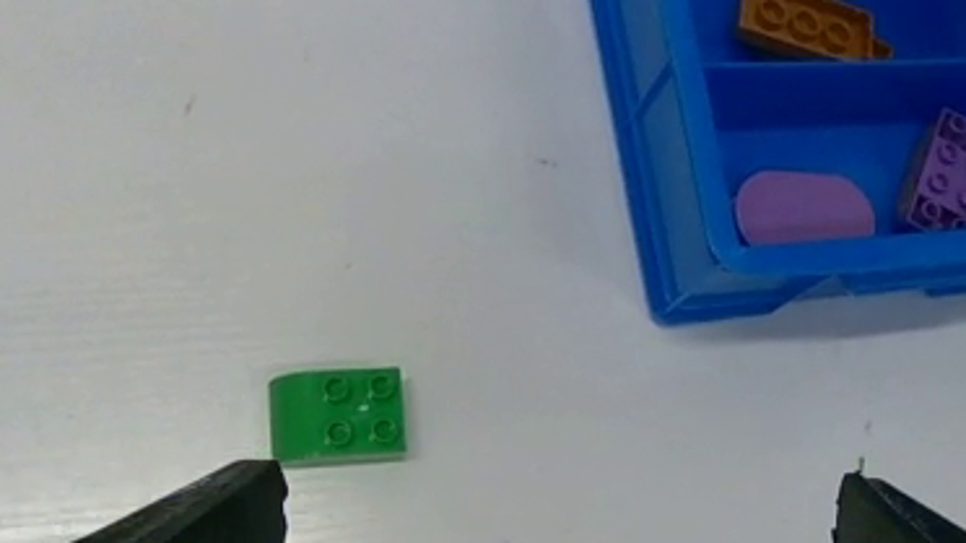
Report the depth value at the green lego near (331, 414). [cm] -> 36.5 cm
Quick check: width of the green lego near (331, 414)? [cm] -> 3.4 cm
If you stretched a string from the brown lego near (788, 19) straight to the green lego near (331, 414), how long would it be? [cm] -> 25.9 cm
The green lego near (331, 414), length end to end? [cm] -> 4.7 cm
